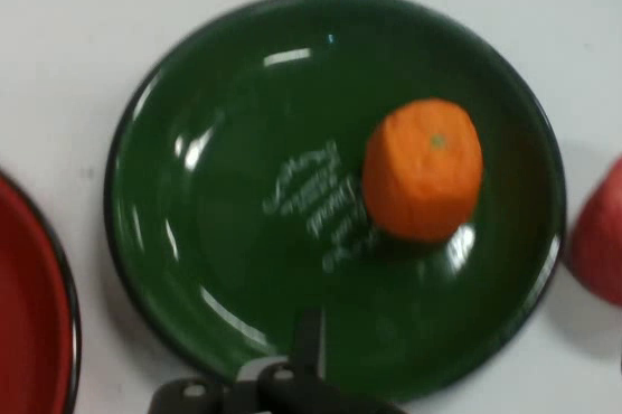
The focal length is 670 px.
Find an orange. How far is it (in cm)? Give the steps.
Pixel: (423, 169)
Endpoints: (422, 100), (422, 242)
Size in pixels = 242 - 100 = 142 px
True size: about 7.0 cm
Depth = focal length * true size / size in pixels = 670 * 7.0 / 142 = 33.0 cm
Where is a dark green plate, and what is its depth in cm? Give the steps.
Pixel: (201, 160)
Endpoints: (107, 158), (565, 223)
Size in pixels = sqrt((565 - 107)^2 + (223 - 158)^2) = 463 px
True size: about 22.1 cm
Depth = focal length * true size / size in pixels = 670 * 22.1 / 463 = 32.0 cm
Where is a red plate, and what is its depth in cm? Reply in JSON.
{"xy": [28, 328], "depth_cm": 30.9}
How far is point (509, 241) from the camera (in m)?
0.342
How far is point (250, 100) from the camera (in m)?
0.365
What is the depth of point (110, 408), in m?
0.309
